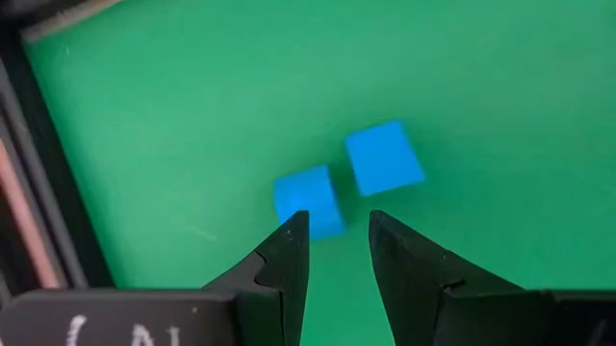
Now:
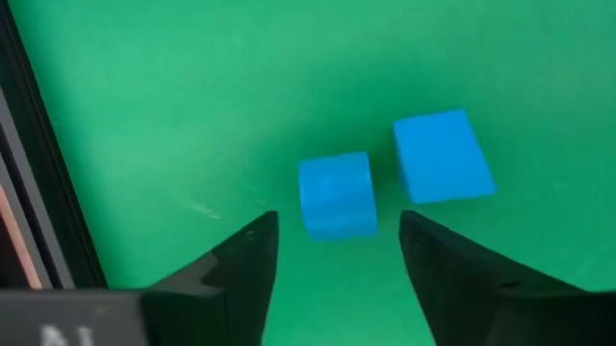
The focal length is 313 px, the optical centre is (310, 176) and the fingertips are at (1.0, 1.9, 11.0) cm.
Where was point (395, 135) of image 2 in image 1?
[347, 148]
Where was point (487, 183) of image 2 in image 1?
[418, 172]
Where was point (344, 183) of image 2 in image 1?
[310, 191]
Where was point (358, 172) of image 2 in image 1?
[320, 181]
